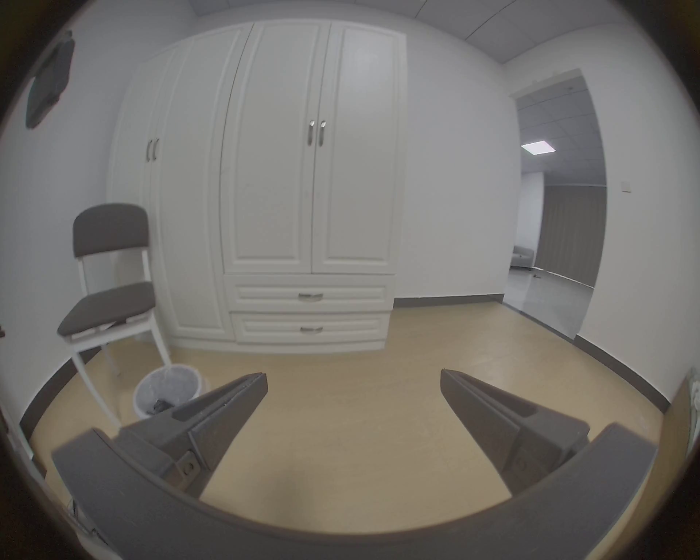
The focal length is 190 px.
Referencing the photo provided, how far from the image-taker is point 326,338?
37.05 inches

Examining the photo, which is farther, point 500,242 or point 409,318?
point 500,242

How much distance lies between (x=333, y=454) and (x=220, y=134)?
1.267 meters

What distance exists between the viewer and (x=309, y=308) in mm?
858

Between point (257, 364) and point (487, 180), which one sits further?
point (487, 180)

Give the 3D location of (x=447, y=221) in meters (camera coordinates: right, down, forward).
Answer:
(0.819, -0.497, 1.451)

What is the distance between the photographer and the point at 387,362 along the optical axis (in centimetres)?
93.1

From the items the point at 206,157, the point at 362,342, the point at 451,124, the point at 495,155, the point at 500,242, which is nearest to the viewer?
the point at 206,157

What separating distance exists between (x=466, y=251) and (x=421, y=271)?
510 millimetres

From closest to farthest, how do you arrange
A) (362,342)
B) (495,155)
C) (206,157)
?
(206,157), (362,342), (495,155)

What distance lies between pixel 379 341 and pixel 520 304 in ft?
6.521

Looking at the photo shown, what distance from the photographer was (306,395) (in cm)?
69.9

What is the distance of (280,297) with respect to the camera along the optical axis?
0.820 meters

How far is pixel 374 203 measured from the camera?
785 millimetres

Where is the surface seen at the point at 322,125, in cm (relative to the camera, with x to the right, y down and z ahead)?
(-11.7, -64.0, 64.3)

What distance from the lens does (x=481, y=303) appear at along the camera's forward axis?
1821 millimetres

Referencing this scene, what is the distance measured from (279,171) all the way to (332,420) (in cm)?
98.2

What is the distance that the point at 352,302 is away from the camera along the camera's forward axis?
885mm

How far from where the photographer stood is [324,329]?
921mm

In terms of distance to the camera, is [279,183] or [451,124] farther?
[451,124]

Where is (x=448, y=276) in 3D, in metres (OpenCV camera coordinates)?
(0.905, -0.041, 1.618)

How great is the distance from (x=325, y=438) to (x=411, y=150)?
5.743 ft

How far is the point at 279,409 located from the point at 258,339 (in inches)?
15.04
